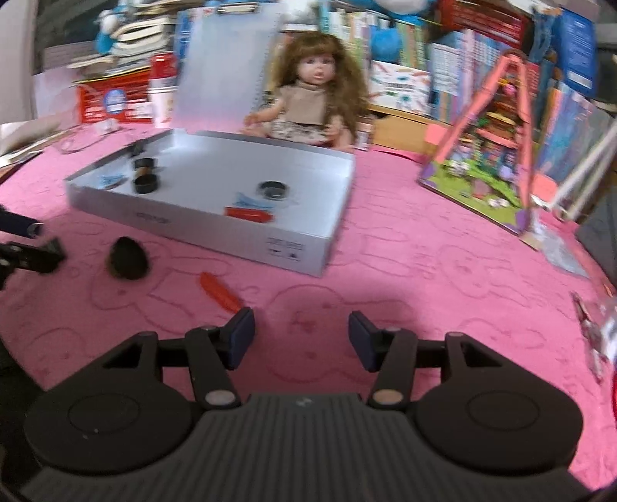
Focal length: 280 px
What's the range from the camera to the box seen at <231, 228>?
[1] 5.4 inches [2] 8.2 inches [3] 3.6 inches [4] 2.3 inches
[2] 8.2 inches
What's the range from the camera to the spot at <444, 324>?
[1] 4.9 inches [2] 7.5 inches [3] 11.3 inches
[2] 7.5 inches
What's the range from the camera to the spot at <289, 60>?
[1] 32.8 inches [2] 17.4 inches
[2] 17.4 inches
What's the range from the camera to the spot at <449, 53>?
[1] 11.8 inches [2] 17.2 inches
[2] 17.2 inches
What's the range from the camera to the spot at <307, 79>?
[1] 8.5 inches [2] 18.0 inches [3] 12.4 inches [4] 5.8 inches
[2] 18.0 inches
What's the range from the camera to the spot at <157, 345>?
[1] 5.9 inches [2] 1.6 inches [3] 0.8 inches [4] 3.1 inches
[4] 3.1 inches
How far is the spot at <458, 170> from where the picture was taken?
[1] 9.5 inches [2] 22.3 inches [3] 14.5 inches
[3] 14.5 inches
